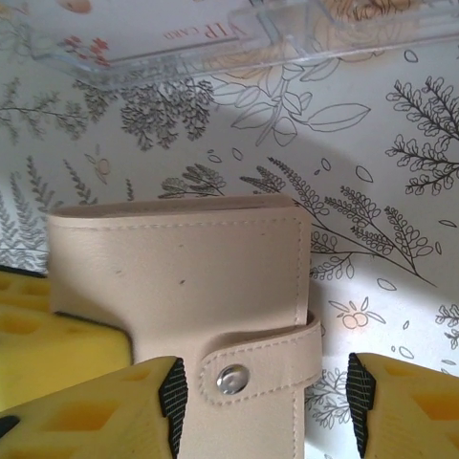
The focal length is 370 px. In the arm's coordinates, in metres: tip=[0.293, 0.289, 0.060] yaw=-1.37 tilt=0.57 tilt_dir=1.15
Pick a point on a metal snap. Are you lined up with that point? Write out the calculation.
Metal snap: pixel (232, 380)
Where the gripper would land: (304, 334)
Offset right in the image ~ -0.016 m
Offset up in the image ~ -0.010 m
Image right, in the arm's axes = (cos(yaw), sin(yaw)) = (cos(-1.37), sin(-1.37)) = (0.199, -0.980)
Image up, in the arm's axes = (-sin(yaw), cos(yaw)) = (0.980, 0.199)
Move = offset right * image right + offset up * image up = -0.016 * (0.199, -0.980) + (-0.010) * (0.980, 0.199) = (-0.013, 0.014) m
Target = tip + move = (0.293, 0.289) + (-0.013, 0.014) = (0.280, 0.303) m
Distance to move = sqrt((-0.013)**2 + 0.014**2) = 0.019 m
Lined up (within 0.02 m)? 0.019 < 0.02, so yes
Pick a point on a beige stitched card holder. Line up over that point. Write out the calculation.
Beige stitched card holder: pixel (203, 277)
Where the gripper would land: (304, 334)
Offset right in the image ~ -0.022 m
Offset up in the image ~ 0.021 m
Image right, in the arm's axes = (cos(yaw), sin(yaw)) = (cos(-1.37), sin(-1.37)) = (0.199, -0.980)
Image up, in the arm's axes = (-sin(yaw), cos(yaw)) = (0.980, 0.199)
Move = offset right * image right + offset up * image up = -0.022 * (0.199, -0.980) + 0.021 * (0.980, 0.199) = (0.016, 0.026) m
Target = tip + move = (0.293, 0.289) + (0.016, 0.026) = (0.309, 0.315) m
Distance to move = sqrt(0.016**2 + 0.026**2) = 0.031 m
Lined up before the move (within 0.02 m)? 0.031 >= 0.02, so no
